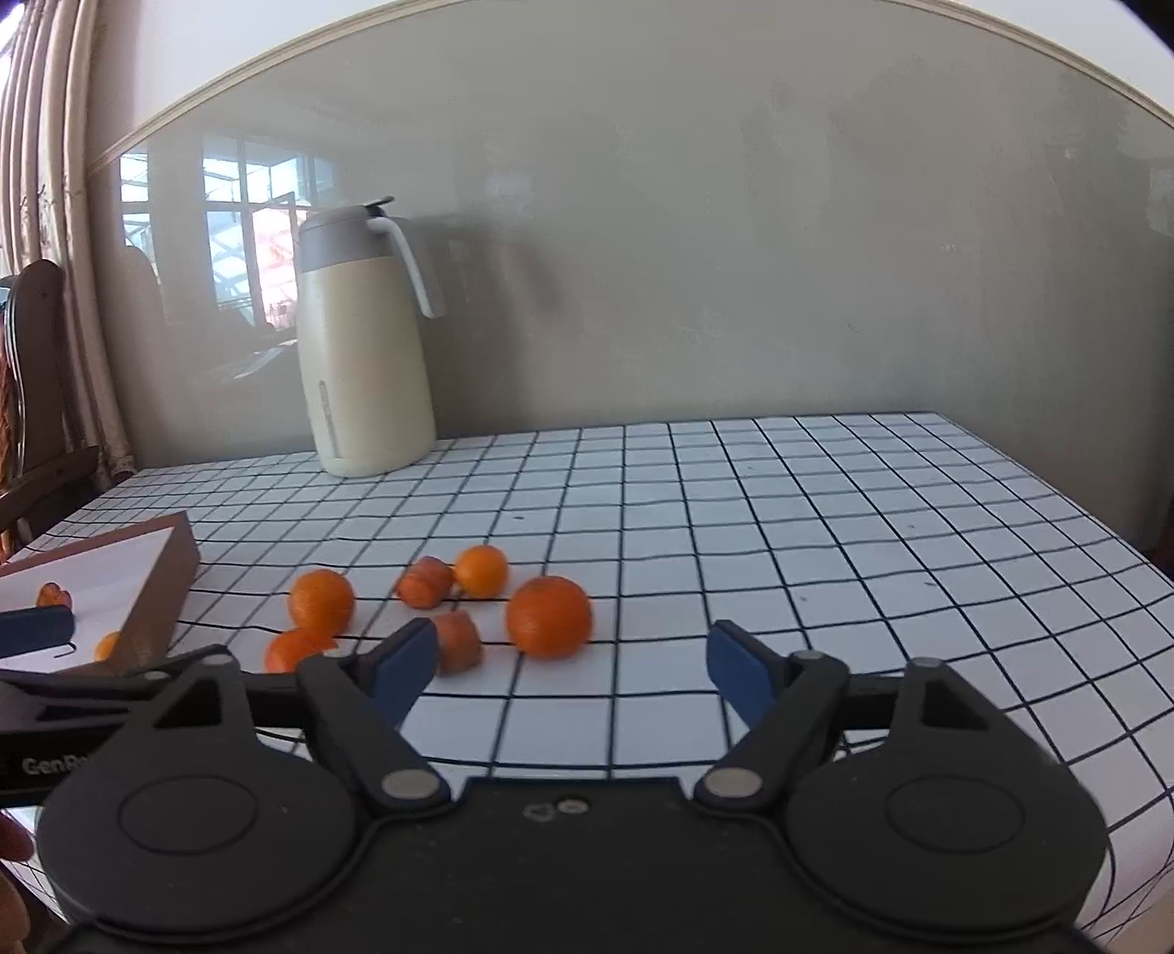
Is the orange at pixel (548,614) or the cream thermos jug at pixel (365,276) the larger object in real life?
cream thermos jug
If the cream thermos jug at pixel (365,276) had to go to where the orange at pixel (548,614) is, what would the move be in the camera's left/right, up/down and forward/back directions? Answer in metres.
right 0.192, down 0.270, back 0.221
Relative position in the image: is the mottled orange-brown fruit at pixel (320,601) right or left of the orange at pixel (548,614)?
left
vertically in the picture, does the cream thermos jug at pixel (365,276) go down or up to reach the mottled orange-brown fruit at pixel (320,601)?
down
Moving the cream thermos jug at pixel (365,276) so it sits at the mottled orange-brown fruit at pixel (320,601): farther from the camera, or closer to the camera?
closer
